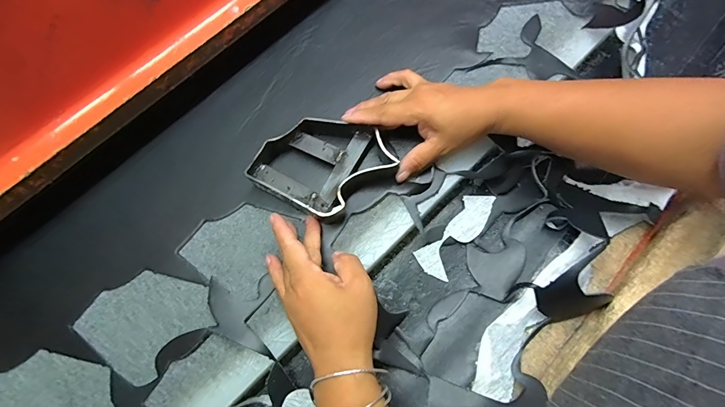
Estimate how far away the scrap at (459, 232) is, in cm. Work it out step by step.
Edges: (483, 195), (429, 275)
Actual span ~ 11.0 cm
Span in the image = sqrt((483 - 429)**2 + (275 - 195)**2) = 97 px
Focal length ~ 350 px
Depth = focal length * actual span / span in the image = 350 * 11.0 / 97 = 39.7 cm
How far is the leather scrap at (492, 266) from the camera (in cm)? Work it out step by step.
Edges: (468, 245), (502, 300)
Actual span ~ 7.0 cm
Span in the image = sqrt((502 - 468)**2 + (300 - 245)**2) = 65 px
Depth = focal length * actual span / span in the image = 350 * 7.0 / 65 = 37.7 cm
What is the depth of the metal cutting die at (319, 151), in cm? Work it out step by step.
Edges: (287, 201), (376, 127)
Actual span ~ 12.3 cm
Span in the image = sqrt((376 - 287)**2 + (201 - 127)**2) = 116 px
Depth = focal length * actual span / span in the image = 350 * 12.3 / 116 = 37.1 cm
